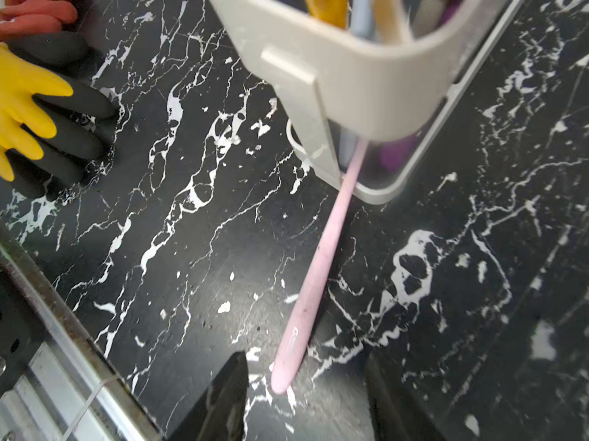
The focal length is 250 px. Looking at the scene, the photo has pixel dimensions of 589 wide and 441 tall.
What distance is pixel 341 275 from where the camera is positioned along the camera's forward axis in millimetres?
150

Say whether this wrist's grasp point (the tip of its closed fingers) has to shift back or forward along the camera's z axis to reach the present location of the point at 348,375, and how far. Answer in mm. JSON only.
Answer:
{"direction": "forward", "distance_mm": 46}

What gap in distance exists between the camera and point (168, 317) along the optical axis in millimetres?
178

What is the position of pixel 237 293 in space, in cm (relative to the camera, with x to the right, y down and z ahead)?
(-3.7, 4.5, 16.7)

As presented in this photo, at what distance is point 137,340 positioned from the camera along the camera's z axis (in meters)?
0.18

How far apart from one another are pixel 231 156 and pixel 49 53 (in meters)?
0.21

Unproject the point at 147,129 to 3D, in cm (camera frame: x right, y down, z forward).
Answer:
(-12.0, -7.0, 21.1)

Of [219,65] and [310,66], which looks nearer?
[310,66]

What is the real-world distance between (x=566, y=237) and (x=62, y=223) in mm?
352

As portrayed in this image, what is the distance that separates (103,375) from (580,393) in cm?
28.6

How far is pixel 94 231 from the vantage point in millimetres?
208

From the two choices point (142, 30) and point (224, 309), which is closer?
point (224, 309)

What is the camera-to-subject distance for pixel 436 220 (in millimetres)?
141

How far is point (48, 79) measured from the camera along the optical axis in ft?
0.69

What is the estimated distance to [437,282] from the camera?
0.14 m

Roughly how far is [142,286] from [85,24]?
0.833 feet

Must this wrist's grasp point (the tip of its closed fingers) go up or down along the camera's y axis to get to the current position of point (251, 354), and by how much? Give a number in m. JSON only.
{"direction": "down", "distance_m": 0.027}

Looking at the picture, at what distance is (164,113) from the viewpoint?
0.21 meters

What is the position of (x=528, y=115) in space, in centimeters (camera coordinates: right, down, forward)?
(13.6, -5.7, 13.7)

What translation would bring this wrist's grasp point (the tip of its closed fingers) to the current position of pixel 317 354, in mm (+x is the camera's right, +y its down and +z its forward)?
(8, 23, 52)

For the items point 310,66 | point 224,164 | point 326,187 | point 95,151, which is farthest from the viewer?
point 95,151

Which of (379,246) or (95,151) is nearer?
(379,246)

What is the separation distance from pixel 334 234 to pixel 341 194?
21 millimetres

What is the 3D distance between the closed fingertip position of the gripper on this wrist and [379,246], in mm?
79

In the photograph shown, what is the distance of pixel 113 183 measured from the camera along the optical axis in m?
0.21

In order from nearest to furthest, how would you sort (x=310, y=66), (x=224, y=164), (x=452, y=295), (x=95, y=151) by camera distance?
(x=310, y=66) → (x=452, y=295) → (x=224, y=164) → (x=95, y=151)

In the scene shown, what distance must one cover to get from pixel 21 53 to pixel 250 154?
0.789 ft
